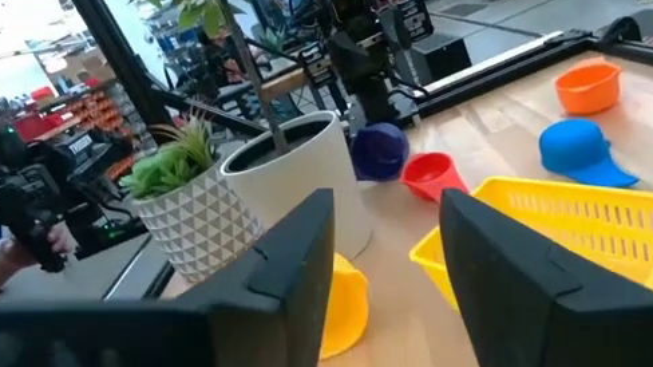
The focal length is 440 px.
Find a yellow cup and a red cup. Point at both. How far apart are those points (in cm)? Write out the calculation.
Yellow cup: pixel (347, 314), depth: about 34.5 cm
Red cup: pixel (430, 176), depth: about 51.9 cm
Gap across the image: about 13.4 cm
Depth gap = 51.9 - 34.5 = 17.4 cm
Total distance = sqrt(gap across the image^2 + depth gap^2) = sqrt(13.4^2 + 17.4^2) = 22.0 cm
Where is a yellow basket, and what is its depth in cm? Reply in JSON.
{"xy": [620, 227], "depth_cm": 30.0}
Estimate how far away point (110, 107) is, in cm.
423.0
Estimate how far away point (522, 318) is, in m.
0.07
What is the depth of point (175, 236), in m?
0.52
